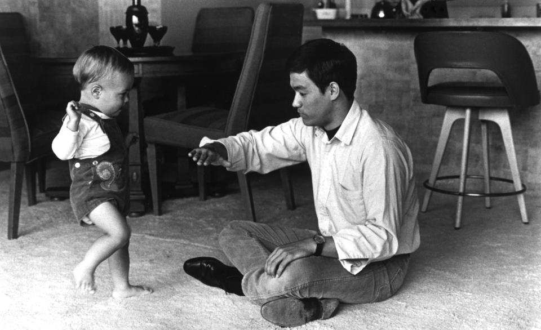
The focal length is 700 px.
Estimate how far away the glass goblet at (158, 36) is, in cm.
378.3
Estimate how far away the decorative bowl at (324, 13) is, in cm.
446.9
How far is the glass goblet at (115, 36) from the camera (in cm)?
362.9
